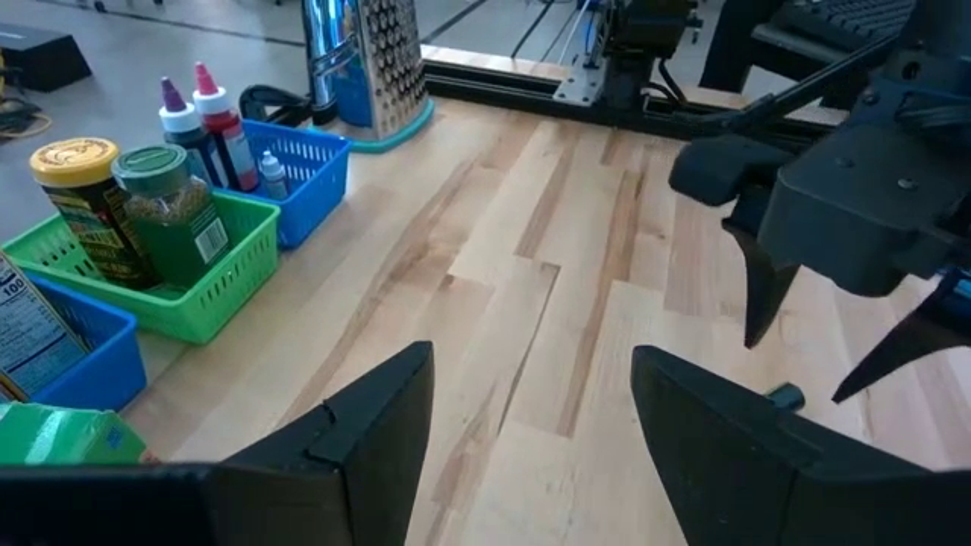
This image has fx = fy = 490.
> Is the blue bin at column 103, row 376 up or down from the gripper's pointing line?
down
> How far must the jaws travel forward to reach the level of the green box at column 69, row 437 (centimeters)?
4.0 cm
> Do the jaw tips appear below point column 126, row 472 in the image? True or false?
false
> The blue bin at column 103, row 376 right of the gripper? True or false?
false
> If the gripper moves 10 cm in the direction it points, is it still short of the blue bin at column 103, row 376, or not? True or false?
true
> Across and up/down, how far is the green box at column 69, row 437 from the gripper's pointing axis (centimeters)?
left 15.4 cm, then down 5.2 cm
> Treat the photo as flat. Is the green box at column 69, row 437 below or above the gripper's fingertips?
below
